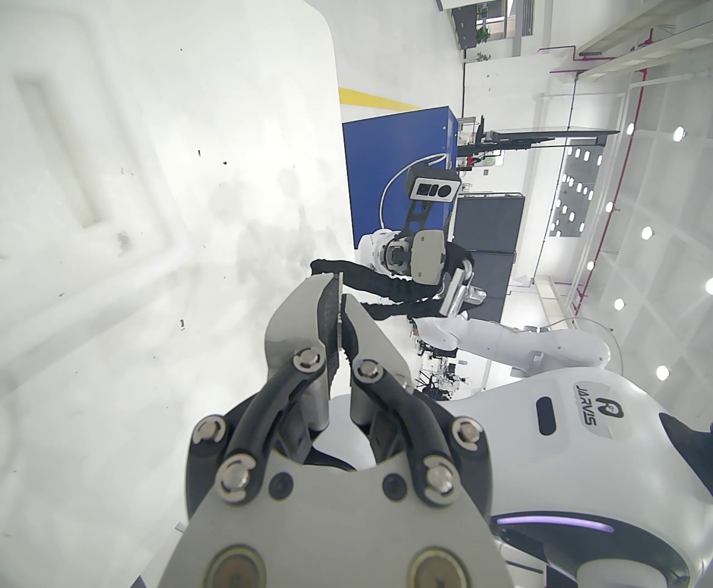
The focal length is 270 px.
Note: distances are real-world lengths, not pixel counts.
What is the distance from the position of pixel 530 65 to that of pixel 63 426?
7762mm

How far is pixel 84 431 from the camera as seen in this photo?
204 mm

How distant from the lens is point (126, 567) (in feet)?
0.769

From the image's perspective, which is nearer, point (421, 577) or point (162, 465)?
point (421, 577)

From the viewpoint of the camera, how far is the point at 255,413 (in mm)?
73

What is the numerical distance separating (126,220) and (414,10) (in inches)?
175.36

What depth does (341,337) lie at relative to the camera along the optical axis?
0.122 meters

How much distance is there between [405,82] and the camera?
2.924 meters

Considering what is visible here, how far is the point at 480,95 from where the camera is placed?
5345mm

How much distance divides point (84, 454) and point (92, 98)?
0.892ft

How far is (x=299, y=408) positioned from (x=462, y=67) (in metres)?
7.704

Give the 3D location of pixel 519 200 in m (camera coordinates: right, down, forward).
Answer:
(2.326, -1.288, 3.378)

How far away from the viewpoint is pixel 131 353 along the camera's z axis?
0.236 metres

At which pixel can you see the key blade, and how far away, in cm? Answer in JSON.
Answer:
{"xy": [338, 321], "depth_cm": 12.3}

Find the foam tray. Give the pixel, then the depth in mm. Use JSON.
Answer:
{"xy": [82, 166], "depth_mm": 165}

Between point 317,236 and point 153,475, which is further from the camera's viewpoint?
point 317,236

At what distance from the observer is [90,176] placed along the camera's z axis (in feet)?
0.556

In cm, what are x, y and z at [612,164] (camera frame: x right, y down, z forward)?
(548.0, -271.4, 492.0)

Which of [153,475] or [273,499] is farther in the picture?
[153,475]
